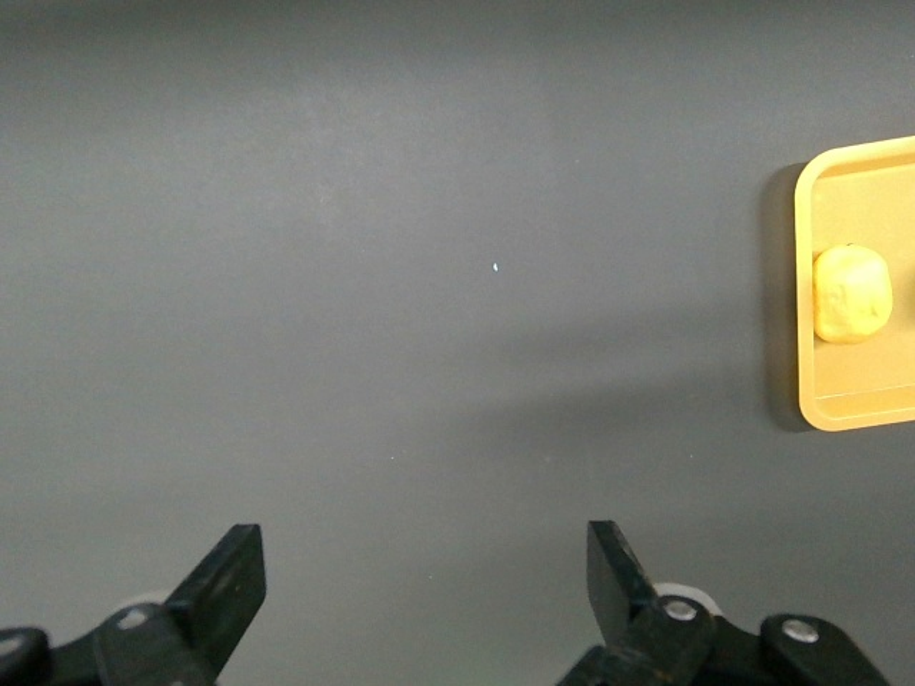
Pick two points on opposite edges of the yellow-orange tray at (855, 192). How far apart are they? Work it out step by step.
Real size: about 26.2 cm
Edges: (854, 146), (854, 428)
Apparent size = 428 - 146 = 282 px
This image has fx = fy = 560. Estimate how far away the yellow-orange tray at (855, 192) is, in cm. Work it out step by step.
Distance from the camera = focal length * real size / apparent size = 560 * 26.2 / 282 = 52.0 cm
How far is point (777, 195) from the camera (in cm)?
51.4
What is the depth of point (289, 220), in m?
0.522
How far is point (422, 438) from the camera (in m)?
0.569
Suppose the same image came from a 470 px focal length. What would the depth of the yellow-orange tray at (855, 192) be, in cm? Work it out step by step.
Distance from the camera = focal length * real size / apparent size = 470 * 26.2 / 282 = 43.7 cm
